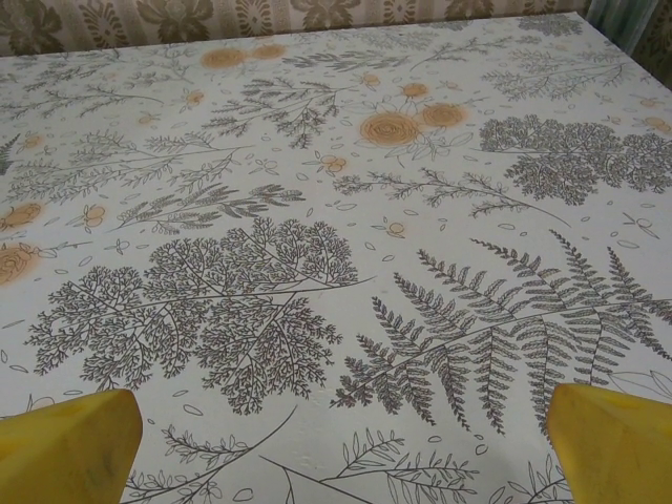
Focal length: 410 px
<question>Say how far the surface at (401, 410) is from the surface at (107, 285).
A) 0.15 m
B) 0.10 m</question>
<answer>A</answer>
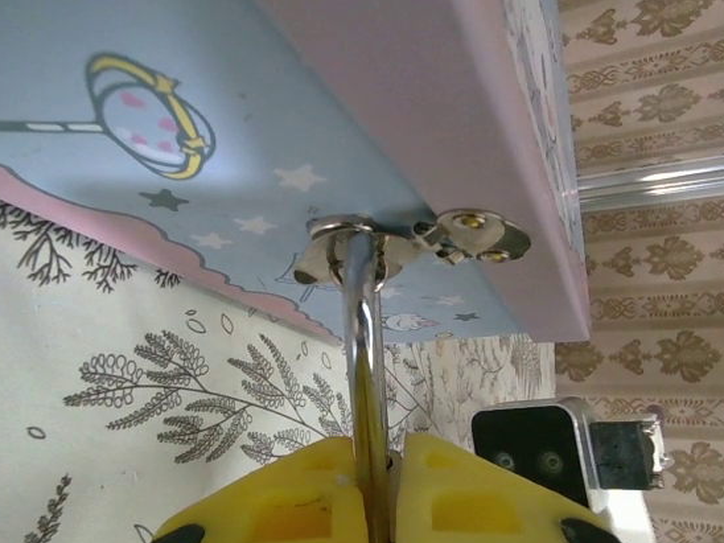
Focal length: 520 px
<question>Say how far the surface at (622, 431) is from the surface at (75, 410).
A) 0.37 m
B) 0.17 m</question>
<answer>B</answer>
